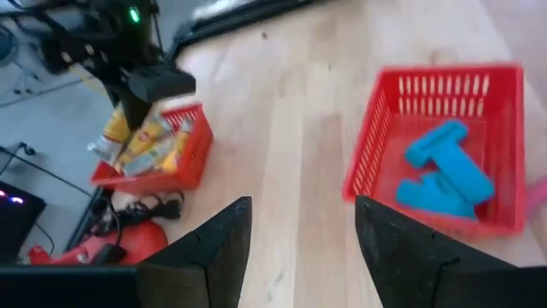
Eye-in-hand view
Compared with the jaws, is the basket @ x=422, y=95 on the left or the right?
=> right
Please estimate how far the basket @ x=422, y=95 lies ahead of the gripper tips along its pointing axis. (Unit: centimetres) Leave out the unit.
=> 18.8
